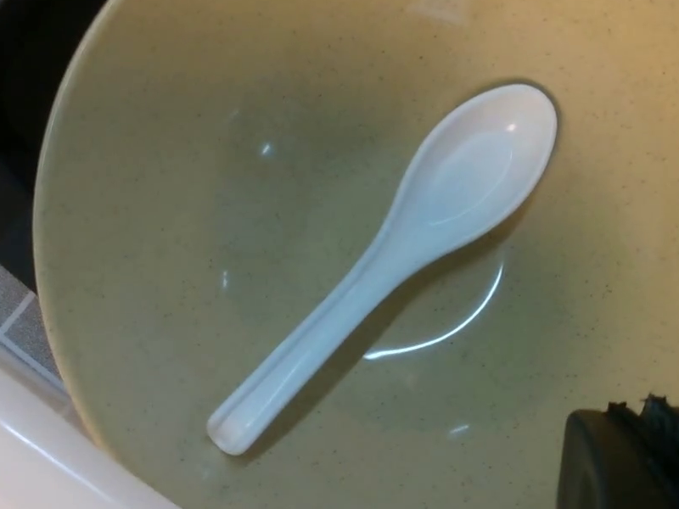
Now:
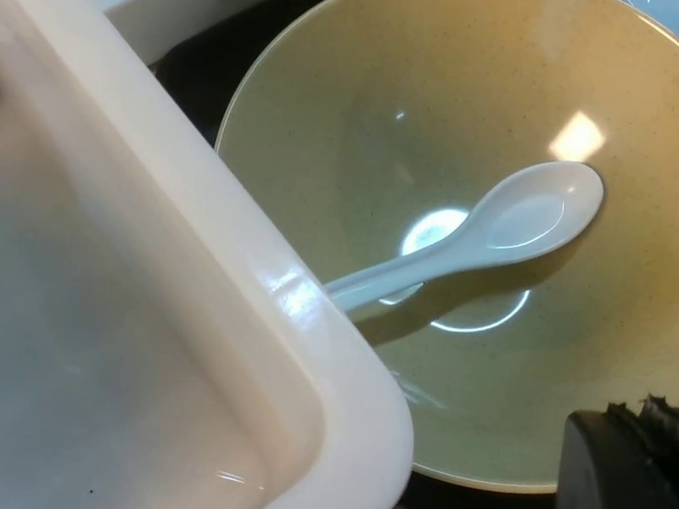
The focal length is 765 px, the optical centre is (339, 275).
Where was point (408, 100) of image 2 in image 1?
[281, 61]
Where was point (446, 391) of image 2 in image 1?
[419, 422]
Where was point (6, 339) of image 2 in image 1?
out of view
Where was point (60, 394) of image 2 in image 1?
out of view
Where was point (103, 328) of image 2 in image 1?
hidden
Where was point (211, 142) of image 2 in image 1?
[55, 165]
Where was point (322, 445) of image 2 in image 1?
out of view
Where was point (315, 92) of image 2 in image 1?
[151, 109]
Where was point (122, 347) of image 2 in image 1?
hidden
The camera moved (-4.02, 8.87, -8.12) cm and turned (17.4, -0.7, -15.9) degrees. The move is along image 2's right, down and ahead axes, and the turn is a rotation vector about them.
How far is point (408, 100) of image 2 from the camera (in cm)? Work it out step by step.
In image 1: (281, 61)
Lens distortion: small
Without the rotation = (281, 61) rotated by (-17.4, 0.7, 15.9) degrees = (319, 290)
Disparity in y = 290 - 100 = 190 px
Pixels from centre = 290 - 275 = 15 px
Depth = (focal length × move down - pixels from centre × move ahead) / disparity = (765 × 8.87 - 15 × (-8.12)) / 190 = (6785.55 - (-121.8)) / 190 = 6907.35 / 190 = 36.4 cm
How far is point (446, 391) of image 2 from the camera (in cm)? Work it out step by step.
In image 1: (419, 422)
Lens distortion: small
Without the rotation = (419, 422) rotated by (-17.4, 0.7, 15.9) degrees = (355, 704)
Disparity in y = 704 - 391 = 313 px
Pixels from centre = 704 - 275 = 429 px
Depth = (focal length × move down - pixels from centre × move ahead) / disparity = (765 × 8.87 - 429 × (-8.12)) / 313 = (6785.55 - (-3483.48)) / 313 = 10269.03 / 313 = 32.8 cm
